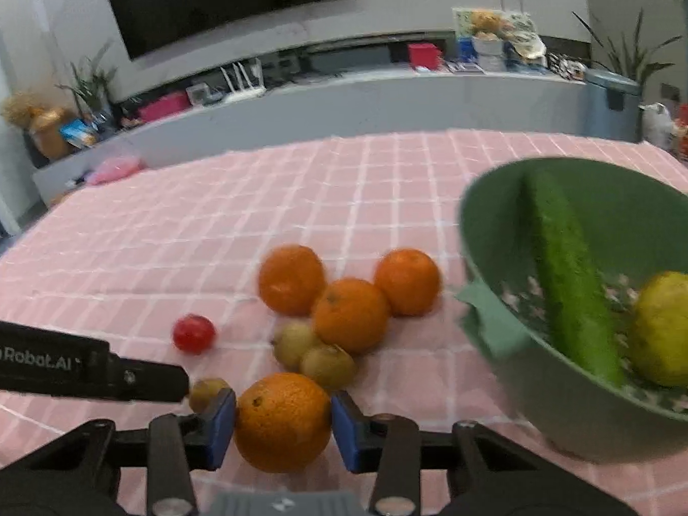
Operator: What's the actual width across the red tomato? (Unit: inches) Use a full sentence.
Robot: To fit around the red tomato, the fingers should spread 1.2 inches.
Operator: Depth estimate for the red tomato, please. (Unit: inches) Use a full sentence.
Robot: Along the camera's viewing axis, the red tomato is 9.6 inches out.
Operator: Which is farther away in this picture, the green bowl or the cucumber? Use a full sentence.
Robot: Of the green bowl and the cucumber, the one farther from the camera is the cucumber.
